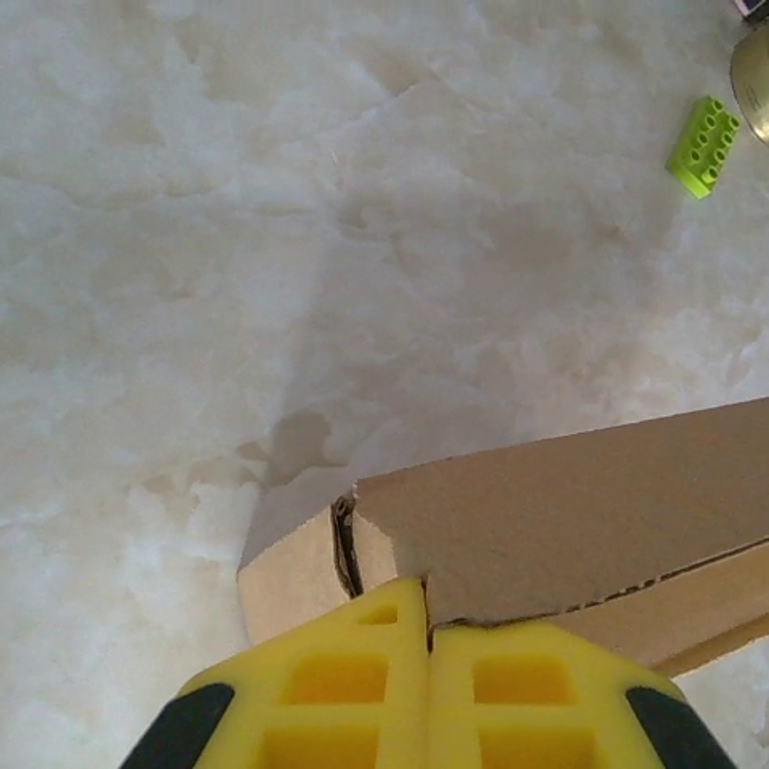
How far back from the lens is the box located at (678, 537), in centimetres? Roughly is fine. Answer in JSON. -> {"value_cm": 11}
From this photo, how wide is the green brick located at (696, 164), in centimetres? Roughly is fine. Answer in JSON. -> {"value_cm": 3}
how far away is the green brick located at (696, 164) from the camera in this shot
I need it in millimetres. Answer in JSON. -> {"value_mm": 378}
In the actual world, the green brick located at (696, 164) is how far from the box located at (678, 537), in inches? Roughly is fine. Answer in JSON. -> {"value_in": 13}
